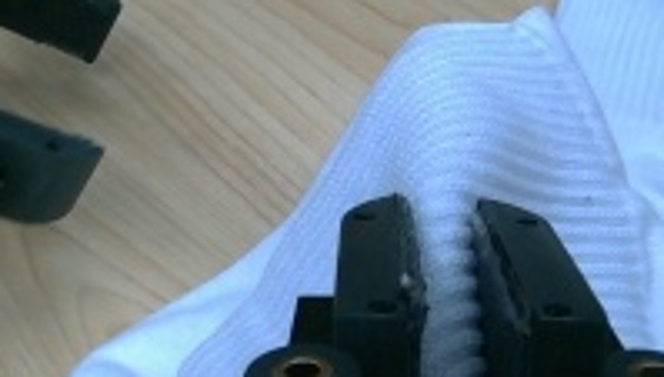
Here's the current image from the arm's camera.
Given the spot at pixel <208, 301> and the spot at pixel <618, 11>, the farther one from the lens is the spot at pixel <618, 11>.
From the lens, the spot at pixel <648, 11> is about 8.8 inches away.
The spot at pixel <211, 98> appears at a camera distance of 8.8 inches.
The z-distance from the camera to the spot at pixel <98, 28> is 8.3 inches.
The z-distance from the camera to the spot at pixel <271, 168> is 8.0 inches.
The spot at pixel <281, 81> has a depth from the camera of 8.9 inches.
